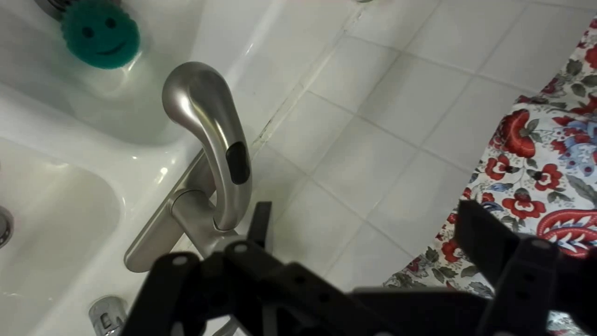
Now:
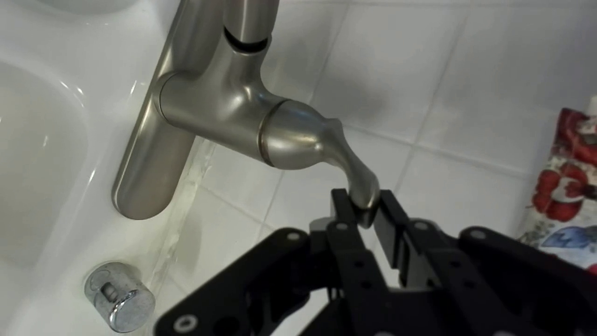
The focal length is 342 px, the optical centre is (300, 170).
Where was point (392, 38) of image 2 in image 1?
[322, 215]
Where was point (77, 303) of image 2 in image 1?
[82, 318]
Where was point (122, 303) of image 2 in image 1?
[112, 331]
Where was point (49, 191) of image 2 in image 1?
[87, 248]
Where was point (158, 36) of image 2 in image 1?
[181, 166]
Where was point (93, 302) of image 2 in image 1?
[93, 323]
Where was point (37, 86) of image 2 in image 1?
[100, 188]
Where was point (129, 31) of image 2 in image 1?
[165, 161]
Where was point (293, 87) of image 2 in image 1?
hidden
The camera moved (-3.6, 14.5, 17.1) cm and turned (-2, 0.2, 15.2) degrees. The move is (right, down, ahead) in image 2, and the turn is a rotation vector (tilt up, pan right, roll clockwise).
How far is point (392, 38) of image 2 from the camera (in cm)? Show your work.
Match in image 1: (322, 215)
Lens distortion: small
Corrected for the turn = (322, 215) rotated by (2, -0.2, -15.2) degrees = (330, 196)
Disparity in y = 196 - 38 = 158 px
Pixels from centre = 196 - 170 = 26 px
Depth = (focal length * move down - pixels from centre * move ahead) / disparity = (342 * 14.5 - 26 * 17.1) / 158 = (4959 - 444.6) / 158 = 4514.4 / 158 = 28.6 cm
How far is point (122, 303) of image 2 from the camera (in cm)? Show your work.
Match in image 1: (112, 331)
Lens distortion: small
Corrected for the turn = (112, 331) rotated by (2, -0.2, -15.2) degrees = (160, 360)
Disparity in y = 360 - 303 = 57 px
Pixels from centre = 360 - 170 = 190 px
Depth = (focal length * move down - pixels from centre * move ahead) / disparity = (342 * 14.5 - 190 * 17.1) / 57 = (4959 - 3249) / 57 = 1710 / 57 = 30.0 cm
